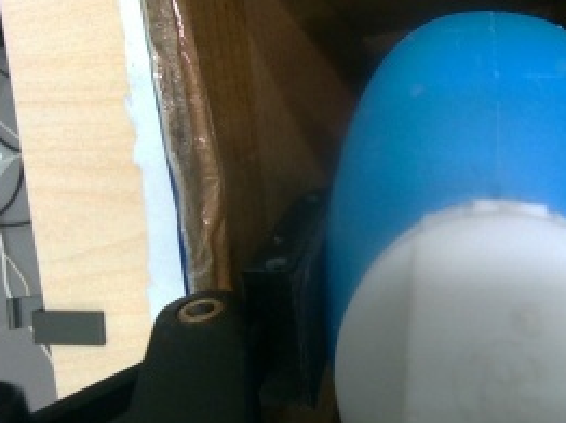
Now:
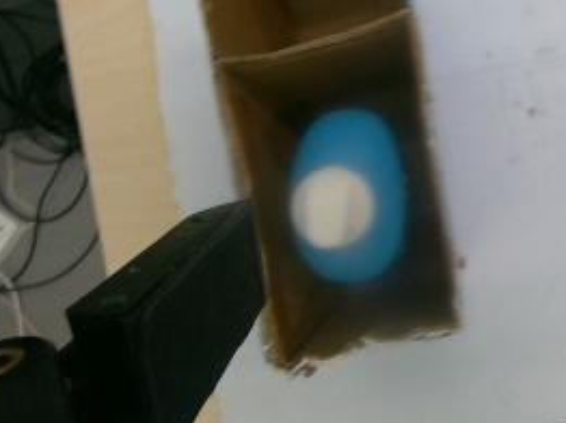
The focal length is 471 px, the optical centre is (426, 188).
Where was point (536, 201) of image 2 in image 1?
out of view
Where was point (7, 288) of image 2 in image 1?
out of view
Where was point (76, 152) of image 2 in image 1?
hidden
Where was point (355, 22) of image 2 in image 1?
out of view
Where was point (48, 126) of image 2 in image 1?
hidden
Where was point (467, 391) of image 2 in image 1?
out of view
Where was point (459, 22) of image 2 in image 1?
out of view
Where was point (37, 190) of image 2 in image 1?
hidden
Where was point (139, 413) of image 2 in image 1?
on the gripper
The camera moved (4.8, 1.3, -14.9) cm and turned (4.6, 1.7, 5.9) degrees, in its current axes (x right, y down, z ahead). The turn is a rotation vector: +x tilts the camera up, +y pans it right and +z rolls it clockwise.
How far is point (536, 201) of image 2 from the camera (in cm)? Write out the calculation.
In image 1: out of view, so can't triangulate
Estimated depth ≈ 38.2 cm
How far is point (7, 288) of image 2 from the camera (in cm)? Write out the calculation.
In image 1: out of view, so can't triangulate
Estimated depth ≈ 109.9 cm
